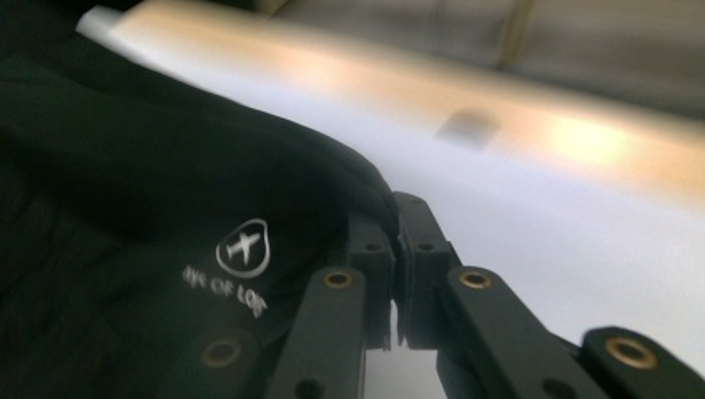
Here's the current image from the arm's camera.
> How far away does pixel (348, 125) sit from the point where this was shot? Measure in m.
0.323 m, roughly.
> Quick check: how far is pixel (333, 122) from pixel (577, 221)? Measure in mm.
roughly 208 mm
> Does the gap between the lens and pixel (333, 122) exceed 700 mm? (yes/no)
No
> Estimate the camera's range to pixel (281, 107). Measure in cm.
Close to 34.6 cm.
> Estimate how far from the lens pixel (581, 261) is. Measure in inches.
About 9.1 in from the camera.
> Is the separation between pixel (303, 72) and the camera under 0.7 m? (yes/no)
Yes
